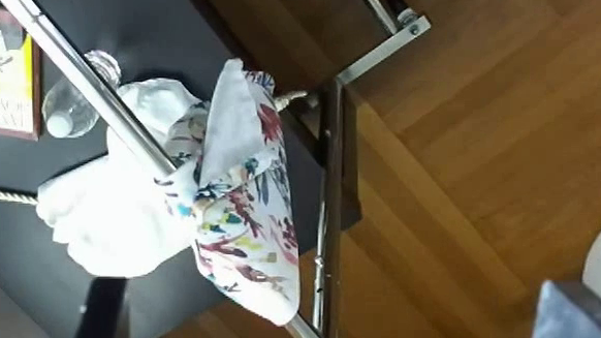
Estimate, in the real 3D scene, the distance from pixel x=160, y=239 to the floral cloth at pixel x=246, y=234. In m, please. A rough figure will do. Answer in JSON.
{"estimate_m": 0.4}
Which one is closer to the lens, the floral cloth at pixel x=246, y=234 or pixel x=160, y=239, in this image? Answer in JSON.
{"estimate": "floral cloth at pixel x=246, y=234"}
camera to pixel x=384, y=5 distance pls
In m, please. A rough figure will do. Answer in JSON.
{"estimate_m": 1.4}
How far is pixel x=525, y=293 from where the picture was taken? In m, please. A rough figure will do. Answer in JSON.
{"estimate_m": 1.7}
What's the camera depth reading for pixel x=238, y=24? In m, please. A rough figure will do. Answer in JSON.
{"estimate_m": 1.5}
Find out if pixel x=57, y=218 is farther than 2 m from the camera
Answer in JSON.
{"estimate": false}
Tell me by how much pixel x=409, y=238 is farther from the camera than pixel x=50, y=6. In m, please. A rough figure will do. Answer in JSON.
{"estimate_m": 0.7}
